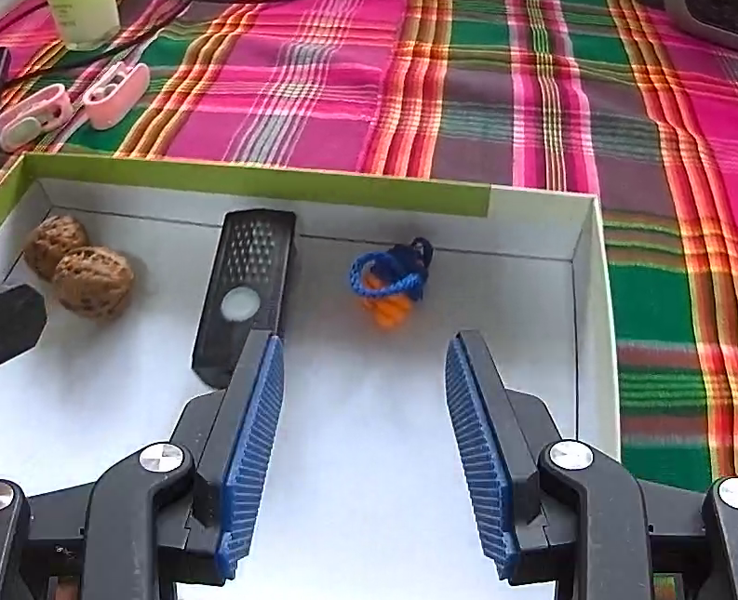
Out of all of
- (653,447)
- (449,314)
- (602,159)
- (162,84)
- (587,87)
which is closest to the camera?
(653,447)

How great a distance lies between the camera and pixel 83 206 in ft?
0.776

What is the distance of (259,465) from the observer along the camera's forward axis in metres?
0.093

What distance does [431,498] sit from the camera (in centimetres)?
16.5

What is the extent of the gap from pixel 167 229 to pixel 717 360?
22.3 centimetres

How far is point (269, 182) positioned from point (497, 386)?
13.2 cm

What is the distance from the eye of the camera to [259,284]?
185 millimetres

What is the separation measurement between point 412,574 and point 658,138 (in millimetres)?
225

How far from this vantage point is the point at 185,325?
20.3 cm

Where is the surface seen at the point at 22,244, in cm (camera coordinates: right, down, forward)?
(-15.7, -2.0, 22.6)

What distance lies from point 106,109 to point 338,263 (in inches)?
6.45

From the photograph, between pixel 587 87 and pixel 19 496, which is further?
pixel 587 87

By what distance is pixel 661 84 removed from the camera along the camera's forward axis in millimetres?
278

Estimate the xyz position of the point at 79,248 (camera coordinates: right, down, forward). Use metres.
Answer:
(-0.108, -0.016, 0.195)

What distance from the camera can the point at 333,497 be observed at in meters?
0.167

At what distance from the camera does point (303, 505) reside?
0.166 m

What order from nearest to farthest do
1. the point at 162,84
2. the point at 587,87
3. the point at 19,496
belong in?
the point at 19,496 → the point at 587,87 → the point at 162,84

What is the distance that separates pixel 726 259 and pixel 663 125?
8.6 centimetres

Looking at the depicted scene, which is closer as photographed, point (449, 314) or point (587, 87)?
point (449, 314)

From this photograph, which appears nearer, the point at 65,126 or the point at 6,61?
the point at 65,126

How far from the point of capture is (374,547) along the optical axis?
0.157 meters

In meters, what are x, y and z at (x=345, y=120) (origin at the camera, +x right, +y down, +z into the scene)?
(-0.011, -0.087, 0.268)

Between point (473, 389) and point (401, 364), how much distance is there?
89mm
